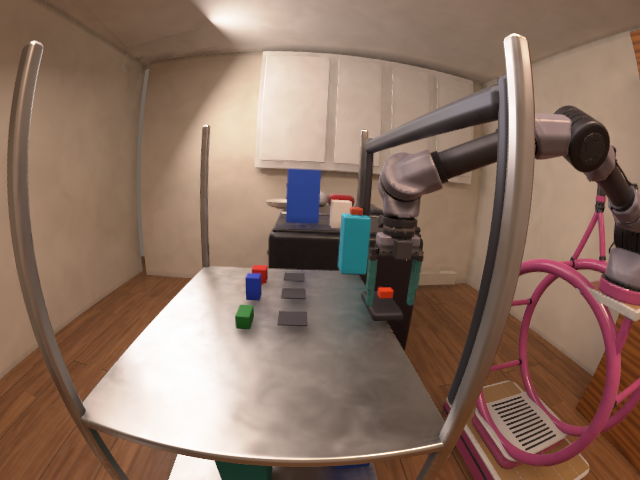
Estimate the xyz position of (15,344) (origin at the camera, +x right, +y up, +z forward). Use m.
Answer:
(-2.186, -0.750, 1.086)

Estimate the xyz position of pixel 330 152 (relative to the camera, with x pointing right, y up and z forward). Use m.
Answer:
(0.109, 0.908, 2.859)

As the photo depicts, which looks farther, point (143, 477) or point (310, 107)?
point (310, 107)

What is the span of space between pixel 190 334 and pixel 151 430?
248mm

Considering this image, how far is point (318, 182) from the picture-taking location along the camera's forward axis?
5.036 ft

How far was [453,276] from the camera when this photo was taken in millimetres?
3324

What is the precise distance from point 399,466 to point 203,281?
1186mm

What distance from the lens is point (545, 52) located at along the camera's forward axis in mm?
1645

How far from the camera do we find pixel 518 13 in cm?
127.5

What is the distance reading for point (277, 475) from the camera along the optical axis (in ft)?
1.716

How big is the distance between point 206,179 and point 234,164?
7.491 ft

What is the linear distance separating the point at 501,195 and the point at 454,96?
3.316 m

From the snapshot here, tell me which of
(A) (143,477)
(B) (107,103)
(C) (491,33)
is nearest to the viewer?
(A) (143,477)

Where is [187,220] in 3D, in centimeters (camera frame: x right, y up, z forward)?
(-152.9, 22.5, 303.7)

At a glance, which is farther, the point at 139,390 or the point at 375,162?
the point at 375,162

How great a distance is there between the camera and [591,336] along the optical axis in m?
1.420

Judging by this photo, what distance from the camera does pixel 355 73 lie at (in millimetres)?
2661

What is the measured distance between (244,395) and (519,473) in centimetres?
121.0

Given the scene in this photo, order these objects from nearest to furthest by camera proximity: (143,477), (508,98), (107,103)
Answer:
1. (508,98)
2. (143,477)
3. (107,103)

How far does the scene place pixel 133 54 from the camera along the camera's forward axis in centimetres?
225.6

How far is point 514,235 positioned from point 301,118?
2841 millimetres

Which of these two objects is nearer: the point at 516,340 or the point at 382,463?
the point at 382,463

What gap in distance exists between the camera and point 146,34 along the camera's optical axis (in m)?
1.898
